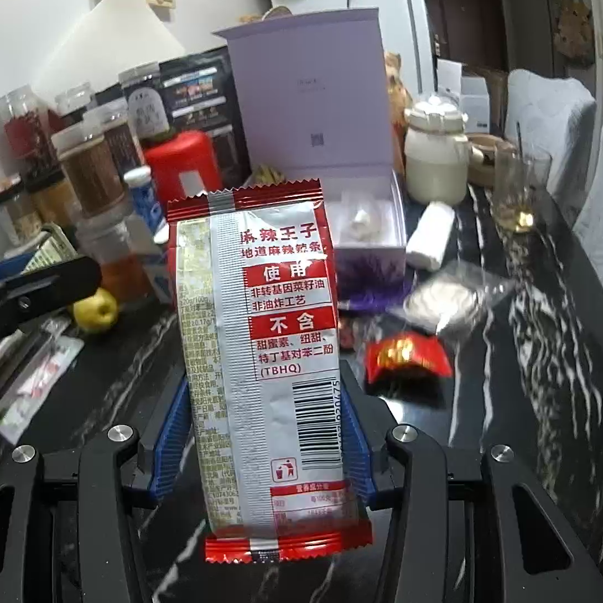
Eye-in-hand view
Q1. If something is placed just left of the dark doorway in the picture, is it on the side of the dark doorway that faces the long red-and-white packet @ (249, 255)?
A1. yes

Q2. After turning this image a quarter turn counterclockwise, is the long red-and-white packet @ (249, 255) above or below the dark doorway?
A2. below

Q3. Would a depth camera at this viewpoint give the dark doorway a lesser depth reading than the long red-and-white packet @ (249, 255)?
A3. no

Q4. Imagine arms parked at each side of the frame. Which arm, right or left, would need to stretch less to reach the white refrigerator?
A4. right

